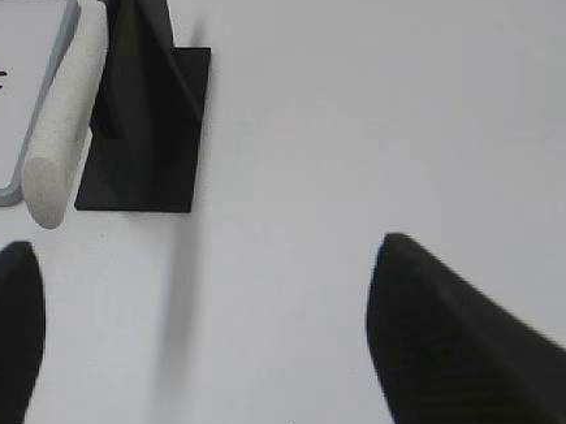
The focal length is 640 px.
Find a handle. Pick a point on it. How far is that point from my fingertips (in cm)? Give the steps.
Where the fingertips would meet: pixel (208, 290), depth ≈ 12.1 cm
Handle: pixel (65, 135), depth ≈ 27.4 cm
Forward = object depth − fingertip depth = 27.4 − 12.1 = 15.3 cm
Right of the fingertips ≈ -6.3 cm
Down from the fingertips ≈ -3.4 cm
Distance = √(forward² + right² + down²) = √(15.3² + (-6.3)² + (-3.4)²) = 16.9 cm
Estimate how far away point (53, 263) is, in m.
0.403
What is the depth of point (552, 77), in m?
0.469
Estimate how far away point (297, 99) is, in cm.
47.4
